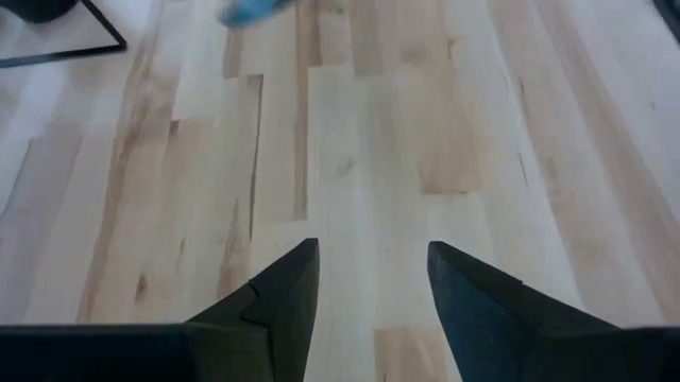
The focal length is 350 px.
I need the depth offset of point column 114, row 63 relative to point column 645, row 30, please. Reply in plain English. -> Point column 114, row 63 sits 67 mm further back.
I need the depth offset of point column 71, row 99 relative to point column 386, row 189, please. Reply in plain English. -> Point column 71, row 99 sits 84 mm further back.
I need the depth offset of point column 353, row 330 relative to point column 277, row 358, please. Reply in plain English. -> Point column 353, row 330 sits 163 mm further back.
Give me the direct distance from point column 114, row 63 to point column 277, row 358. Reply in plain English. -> Looks like 417 mm.
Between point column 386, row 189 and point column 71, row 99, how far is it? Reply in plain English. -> Somewhere around 336 mm.
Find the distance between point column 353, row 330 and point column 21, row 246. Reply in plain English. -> Best guess: 285 mm.
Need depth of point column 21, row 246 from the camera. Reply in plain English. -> That's 284 mm.
